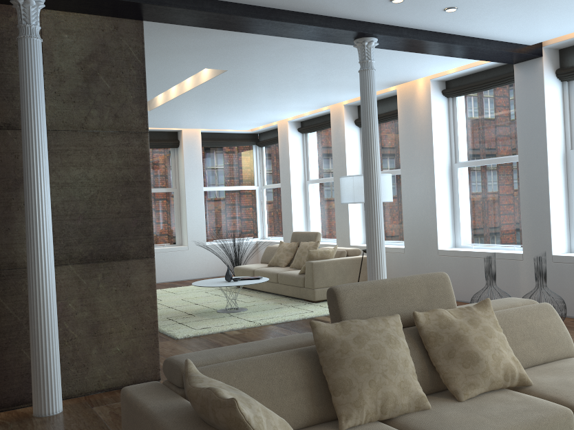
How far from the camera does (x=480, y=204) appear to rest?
8.04 meters

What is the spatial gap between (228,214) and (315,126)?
9.94 feet

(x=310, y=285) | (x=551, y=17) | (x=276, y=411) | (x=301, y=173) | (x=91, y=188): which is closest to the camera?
(x=276, y=411)

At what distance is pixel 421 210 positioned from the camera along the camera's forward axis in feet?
28.1

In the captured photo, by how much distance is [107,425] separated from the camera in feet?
13.0

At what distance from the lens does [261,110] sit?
1022 cm

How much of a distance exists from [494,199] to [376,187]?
9.29ft

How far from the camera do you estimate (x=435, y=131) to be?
8.31m

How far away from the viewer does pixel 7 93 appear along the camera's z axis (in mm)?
4413

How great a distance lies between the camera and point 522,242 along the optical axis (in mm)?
7089

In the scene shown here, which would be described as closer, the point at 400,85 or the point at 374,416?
the point at 374,416

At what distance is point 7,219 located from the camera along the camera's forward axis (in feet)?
14.5

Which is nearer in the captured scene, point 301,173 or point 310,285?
point 310,285

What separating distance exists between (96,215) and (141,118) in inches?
33.5

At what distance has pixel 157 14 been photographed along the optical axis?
15.6 ft

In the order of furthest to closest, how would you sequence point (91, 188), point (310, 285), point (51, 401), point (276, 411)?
point (310, 285)
point (91, 188)
point (51, 401)
point (276, 411)

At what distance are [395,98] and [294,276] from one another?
3.15 m

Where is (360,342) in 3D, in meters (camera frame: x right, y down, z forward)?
(0.34, 0.58, 2.78)

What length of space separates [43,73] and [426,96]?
548 cm

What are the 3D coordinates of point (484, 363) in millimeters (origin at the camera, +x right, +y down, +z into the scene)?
(964, 724, 2961)

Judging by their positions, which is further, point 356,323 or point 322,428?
point 356,323

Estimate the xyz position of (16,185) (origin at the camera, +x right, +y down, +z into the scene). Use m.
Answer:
(-1.95, -0.21, 4.44)

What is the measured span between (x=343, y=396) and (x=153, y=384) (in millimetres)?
843
